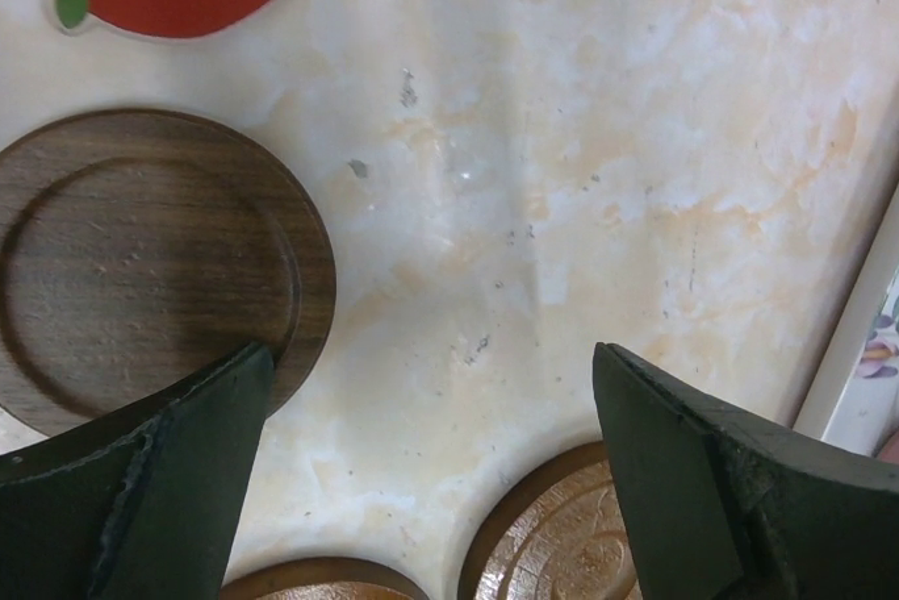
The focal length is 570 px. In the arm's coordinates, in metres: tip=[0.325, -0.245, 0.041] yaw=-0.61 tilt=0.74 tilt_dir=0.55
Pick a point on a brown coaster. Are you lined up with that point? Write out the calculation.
Brown coaster: at (134, 257)
Spot straight below the gripper: (399, 332)
Error right in the picture ≈ -0.070 m
Error up in the picture ≈ 0.027 m
Picture right, in the arm's axes = (cos(yaw), sin(yaw)) = (cos(-0.61), sin(-0.61)) = (0.820, -0.573)
Picture up, in the arm's axes = (-sin(yaw), cos(yaw)) = (0.573, 0.820)
Move = error right × picture right + error up × picture up = -0.070 × (0.820, -0.573) + 0.027 × (0.573, 0.820) = (-0.042, 0.062) m
Goal = tip + move = (0.325, -0.245) + (-0.042, 0.062) = (0.283, -0.183) m
Length of the move = √((-0.042)² + 0.062²) = 0.075 m
Lined up (within 0.02 m)? 0.075 ≥ 0.02, so no
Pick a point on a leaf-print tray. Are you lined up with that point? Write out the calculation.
Leaf-print tray: at (897, 369)
Spot straight below the gripper: (399, 332)
Error right in the picture ≈ 0.231 m
Error up in the picture ≈ -0.037 m
Picture right, in the arm's axes = (cos(yaw), sin(yaw)) = (cos(-0.61), sin(-0.61)) = (0.820, -0.573)
Picture up, in the arm's axes = (-sin(yaw), cos(yaw)) = (0.573, 0.820)
Move = error right × picture right + error up × picture up = 0.231 × (0.820, -0.573) + (-0.037) × (0.573, 0.820) = (0.168, -0.163) m
Goal = tip + move = (0.325, -0.245) + (0.168, -0.163) = (0.493, -0.408) m
Length of the move = √(0.168² + (-0.163)²) = 0.234 m
Lined up (within 0.02 m)? 0.234 ≥ 0.02, so no
